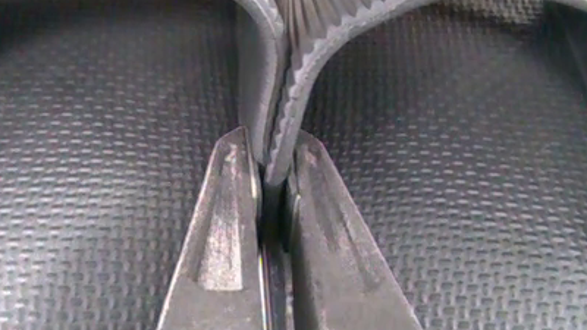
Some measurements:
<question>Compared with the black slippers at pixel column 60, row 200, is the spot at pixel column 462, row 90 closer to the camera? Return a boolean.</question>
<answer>False</answer>
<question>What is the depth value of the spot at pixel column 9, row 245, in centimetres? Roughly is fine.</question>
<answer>13 centimetres.</answer>
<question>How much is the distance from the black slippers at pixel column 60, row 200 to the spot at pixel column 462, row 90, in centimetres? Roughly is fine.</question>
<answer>14 centimetres.</answer>
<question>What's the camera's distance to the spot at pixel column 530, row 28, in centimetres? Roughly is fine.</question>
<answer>19 centimetres.</answer>
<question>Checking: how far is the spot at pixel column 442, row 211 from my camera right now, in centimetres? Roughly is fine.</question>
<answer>16 centimetres.</answer>
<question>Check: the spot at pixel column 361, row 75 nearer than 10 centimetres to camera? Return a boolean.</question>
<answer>False</answer>
